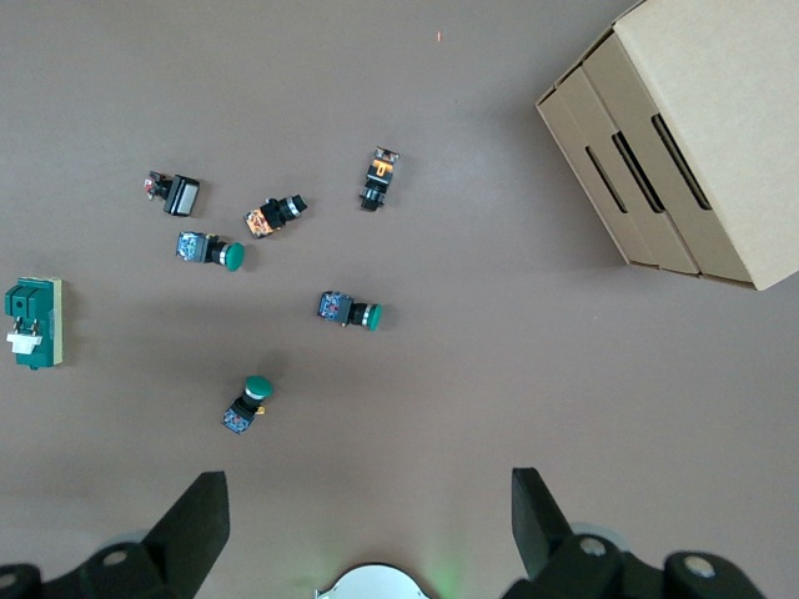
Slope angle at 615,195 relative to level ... 89°
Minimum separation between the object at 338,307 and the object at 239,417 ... 4.8 inches
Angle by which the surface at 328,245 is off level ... 0°
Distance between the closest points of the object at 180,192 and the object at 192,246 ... 0.8 inches
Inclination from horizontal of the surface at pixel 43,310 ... 77°
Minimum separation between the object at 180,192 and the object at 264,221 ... 2.8 inches
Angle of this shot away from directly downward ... 9°
